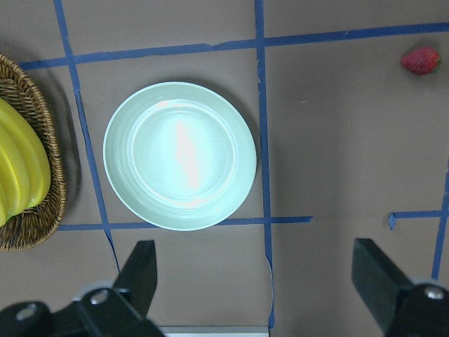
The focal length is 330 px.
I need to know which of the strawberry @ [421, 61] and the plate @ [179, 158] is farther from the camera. the plate
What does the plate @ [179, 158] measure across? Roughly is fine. around 20 centimeters
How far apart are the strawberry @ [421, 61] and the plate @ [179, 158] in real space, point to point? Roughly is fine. around 31 centimeters
